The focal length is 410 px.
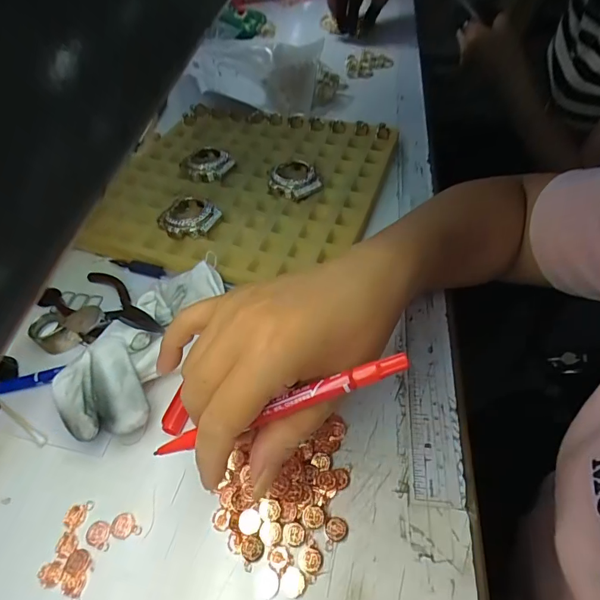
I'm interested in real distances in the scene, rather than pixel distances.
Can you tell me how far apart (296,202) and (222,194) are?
0.07 meters

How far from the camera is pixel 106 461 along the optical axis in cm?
25.4

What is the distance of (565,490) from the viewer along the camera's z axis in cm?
24.1

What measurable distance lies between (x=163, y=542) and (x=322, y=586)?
0.290 ft

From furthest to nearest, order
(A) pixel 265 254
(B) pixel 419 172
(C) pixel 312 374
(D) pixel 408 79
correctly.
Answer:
1. (D) pixel 408 79
2. (B) pixel 419 172
3. (A) pixel 265 254
4. (C) pixel 312 374

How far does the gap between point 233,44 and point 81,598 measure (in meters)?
0.69

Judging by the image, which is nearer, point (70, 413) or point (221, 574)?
point (221, 574)

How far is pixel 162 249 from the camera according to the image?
35.2 centimetres

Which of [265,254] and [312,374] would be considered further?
[265,254]

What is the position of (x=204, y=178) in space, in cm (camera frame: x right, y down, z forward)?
(-9.5, -12.1, 41.0)

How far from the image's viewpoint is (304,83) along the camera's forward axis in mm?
492

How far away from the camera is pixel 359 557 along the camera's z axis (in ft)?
0.70

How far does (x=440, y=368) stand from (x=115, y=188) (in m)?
0.34

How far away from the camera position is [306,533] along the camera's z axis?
0.22 m

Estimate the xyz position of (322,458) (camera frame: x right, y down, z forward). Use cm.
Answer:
(1.3, 9.3, 24.4)

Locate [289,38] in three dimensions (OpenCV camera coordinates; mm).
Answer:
(-28, -693, 1096)

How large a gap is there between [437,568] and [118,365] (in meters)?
0.21

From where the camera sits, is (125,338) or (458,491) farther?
(125,338)

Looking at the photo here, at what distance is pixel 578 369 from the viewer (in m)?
0.47

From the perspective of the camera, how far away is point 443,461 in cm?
24.3

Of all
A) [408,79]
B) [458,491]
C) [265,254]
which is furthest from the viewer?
[408,79]

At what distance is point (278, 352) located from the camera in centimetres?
17.6

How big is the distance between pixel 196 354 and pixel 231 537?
0.10 meters
